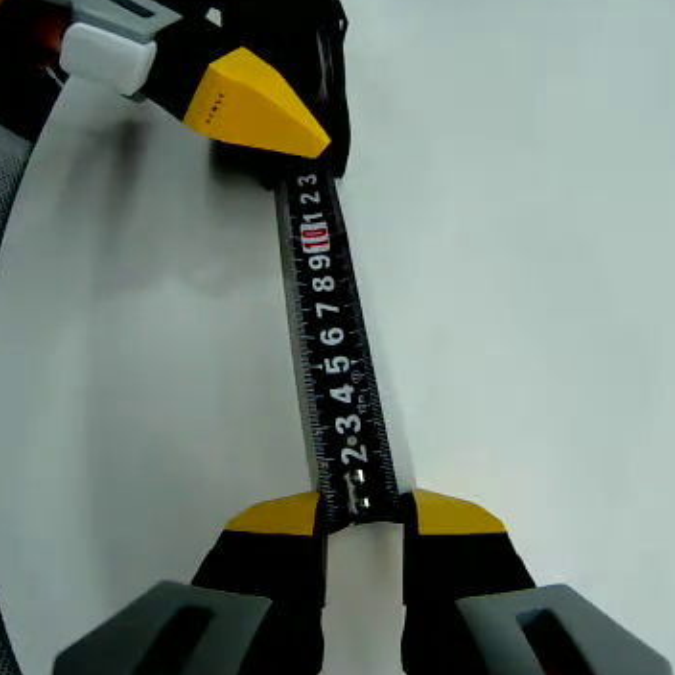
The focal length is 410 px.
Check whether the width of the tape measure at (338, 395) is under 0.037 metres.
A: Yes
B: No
A: Yes
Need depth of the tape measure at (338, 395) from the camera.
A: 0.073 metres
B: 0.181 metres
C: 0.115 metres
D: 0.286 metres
C: 0.115 metres
